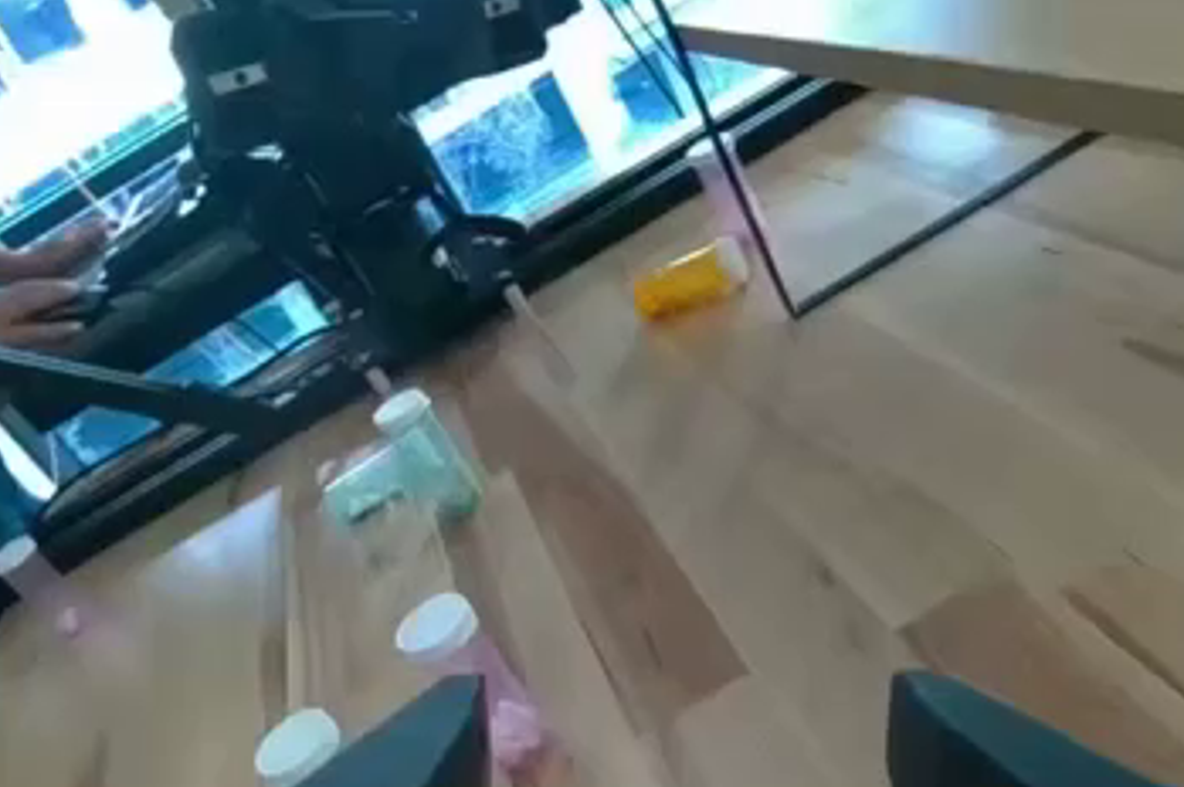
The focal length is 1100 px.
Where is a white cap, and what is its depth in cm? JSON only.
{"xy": [296, 741], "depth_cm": 33.8}
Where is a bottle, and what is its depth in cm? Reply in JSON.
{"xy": [703, 276], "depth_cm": 59.7}
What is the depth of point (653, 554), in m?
0.43
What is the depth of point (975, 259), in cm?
49.5
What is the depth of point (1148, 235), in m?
0.45
